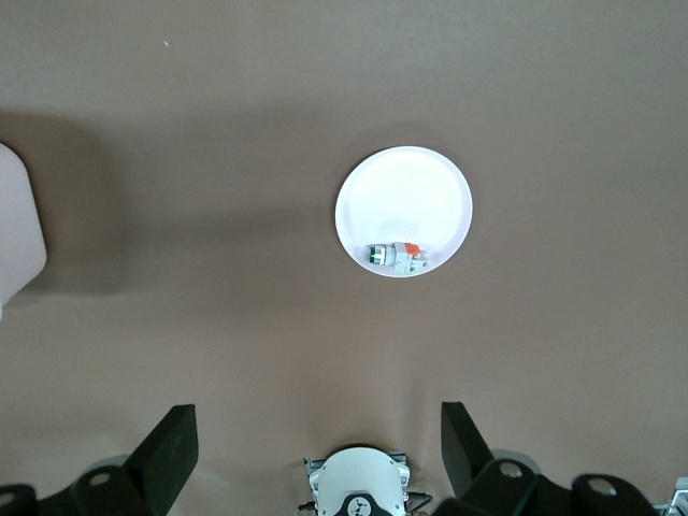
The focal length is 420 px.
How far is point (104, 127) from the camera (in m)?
0.521
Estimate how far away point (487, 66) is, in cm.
50.1
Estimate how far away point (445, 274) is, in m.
0.618
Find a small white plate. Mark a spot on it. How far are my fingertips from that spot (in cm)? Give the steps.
Where the fingertips would meet: pixel (318, 411), depth ≈ 16.4 cm
Small white plate: pixel (406, 194), depth ≈ 56.3 cm
Ahead = object depth - fingertip depth = 56.3 - 16.4 = 39.9 cm
Right of the fingertips ≈ 9.3 cm
Down from the fingertips ≈ -14.9 cm
Distance = √(ahead² + right² + down²) = √(39.9² + 9.3² + (-14.9)²) = 43.6 cm
